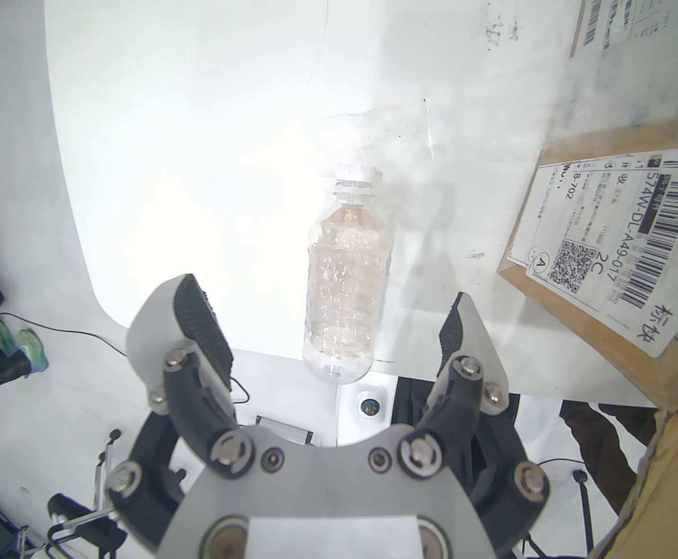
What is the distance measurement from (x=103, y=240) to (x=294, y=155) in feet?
0.800

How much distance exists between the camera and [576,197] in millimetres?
147

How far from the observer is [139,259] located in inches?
11.02

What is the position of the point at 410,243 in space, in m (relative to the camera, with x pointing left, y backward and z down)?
(-0.074, -0.231, -0.035)

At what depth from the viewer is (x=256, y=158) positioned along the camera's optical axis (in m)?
0.223

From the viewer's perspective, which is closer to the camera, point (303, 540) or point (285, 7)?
point (303, 540)

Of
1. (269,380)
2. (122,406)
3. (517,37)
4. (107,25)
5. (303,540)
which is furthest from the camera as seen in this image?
(122,406)

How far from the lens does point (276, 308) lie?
0.911 ft

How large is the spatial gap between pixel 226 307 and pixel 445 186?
0.830ft

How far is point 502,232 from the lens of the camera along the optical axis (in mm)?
215

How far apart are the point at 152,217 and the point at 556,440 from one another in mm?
1697

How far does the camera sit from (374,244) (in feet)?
0.639

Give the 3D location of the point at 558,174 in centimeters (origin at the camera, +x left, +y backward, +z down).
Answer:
(-15.8, -16.5, -7.4)

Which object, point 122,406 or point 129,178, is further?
point 122,406

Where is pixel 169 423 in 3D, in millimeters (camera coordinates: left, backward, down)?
(51, -78, 45)

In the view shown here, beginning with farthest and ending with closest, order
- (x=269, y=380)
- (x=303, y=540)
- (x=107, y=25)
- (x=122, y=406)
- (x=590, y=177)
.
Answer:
(x=122, y=406), (x=269, y=380), (x=107, y=25), (x=590, y=177), (x=303, y=540)

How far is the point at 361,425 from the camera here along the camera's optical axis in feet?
2.220

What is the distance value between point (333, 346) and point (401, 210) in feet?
0.435

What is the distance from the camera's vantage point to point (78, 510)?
3.410 ft

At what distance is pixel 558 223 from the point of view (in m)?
0.160

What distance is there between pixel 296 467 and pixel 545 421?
0.841 meters

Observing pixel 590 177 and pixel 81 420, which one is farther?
pixel 81 420

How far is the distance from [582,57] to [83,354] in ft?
6.378
